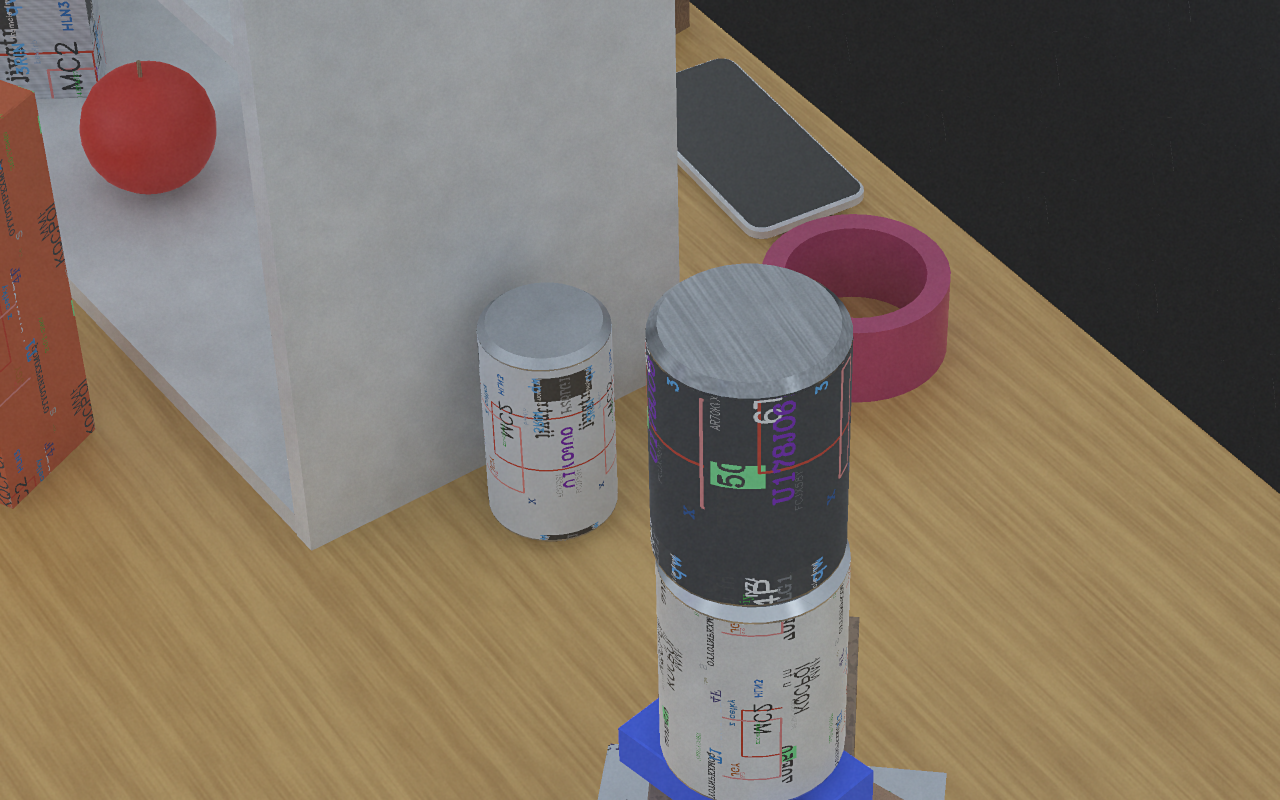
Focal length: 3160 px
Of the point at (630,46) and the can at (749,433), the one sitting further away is the point at (630,46).
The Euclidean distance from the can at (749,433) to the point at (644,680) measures 44 centimetres.
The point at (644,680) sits 152 centimetres from the camera.
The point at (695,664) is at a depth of 119 centimetres.
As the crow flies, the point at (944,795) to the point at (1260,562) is 25 centimetres.
